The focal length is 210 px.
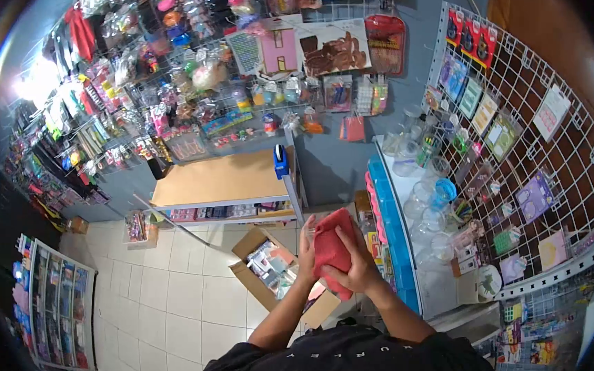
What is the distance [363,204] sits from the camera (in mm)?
1414

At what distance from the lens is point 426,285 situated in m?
0.608

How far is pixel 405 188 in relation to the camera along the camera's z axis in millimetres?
844

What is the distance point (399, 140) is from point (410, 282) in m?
0.614

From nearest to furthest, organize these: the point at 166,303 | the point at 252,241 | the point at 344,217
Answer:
the point at 344,217 → the point at 252,241 → the point at 166,303

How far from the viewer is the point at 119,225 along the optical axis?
1.681m

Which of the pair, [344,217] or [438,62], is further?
[438,62]

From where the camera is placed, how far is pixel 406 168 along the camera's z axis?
2.903 ft

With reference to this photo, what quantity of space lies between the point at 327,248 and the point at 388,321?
0.223 m

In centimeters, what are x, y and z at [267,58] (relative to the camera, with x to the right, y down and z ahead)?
(-11.3, -47.0, 68.1)

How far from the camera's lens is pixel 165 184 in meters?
1.094

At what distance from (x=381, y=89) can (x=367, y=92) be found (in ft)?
0.221

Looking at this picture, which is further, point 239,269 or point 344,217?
point 239,269

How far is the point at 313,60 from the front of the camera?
68.0cm

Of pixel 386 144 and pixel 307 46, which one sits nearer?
pixel 307 46

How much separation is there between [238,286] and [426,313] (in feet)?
4.335

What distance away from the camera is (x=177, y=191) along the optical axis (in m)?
1.124

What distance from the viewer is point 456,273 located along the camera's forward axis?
58.5 cm

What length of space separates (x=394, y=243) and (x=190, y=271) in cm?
156.7

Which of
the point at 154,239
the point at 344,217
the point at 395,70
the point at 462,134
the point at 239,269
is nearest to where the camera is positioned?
the point at 344,217

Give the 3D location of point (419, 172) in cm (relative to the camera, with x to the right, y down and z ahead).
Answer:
(57.1, -6.1, 87.6)

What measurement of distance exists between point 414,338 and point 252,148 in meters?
1.065

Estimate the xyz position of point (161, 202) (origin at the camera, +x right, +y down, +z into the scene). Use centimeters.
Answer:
(-79.4, 9.6, 106.4)
